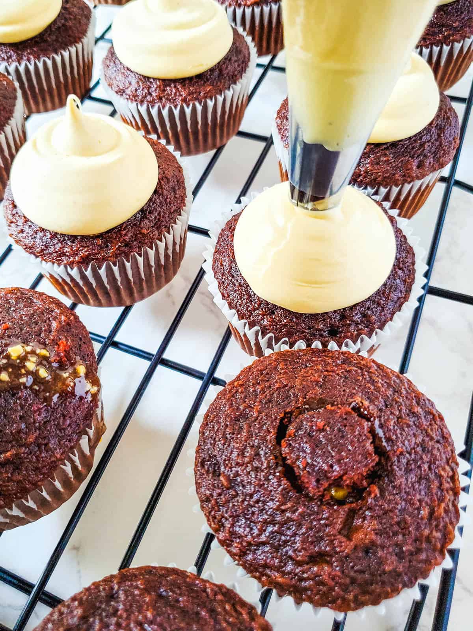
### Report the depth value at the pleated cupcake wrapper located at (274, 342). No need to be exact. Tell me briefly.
Around 26 centimeters.

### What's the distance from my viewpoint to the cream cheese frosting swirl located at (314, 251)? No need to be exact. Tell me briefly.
Close to 24 centimeters.

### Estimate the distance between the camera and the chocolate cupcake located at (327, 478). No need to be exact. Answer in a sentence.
That's 22 centimeters.

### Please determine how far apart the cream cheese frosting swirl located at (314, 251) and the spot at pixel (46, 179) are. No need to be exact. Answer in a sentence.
My estimate is 9 centimeters.

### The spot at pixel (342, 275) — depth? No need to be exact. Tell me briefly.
Estimated at 24 centimeters.

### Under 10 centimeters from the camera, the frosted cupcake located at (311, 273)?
no

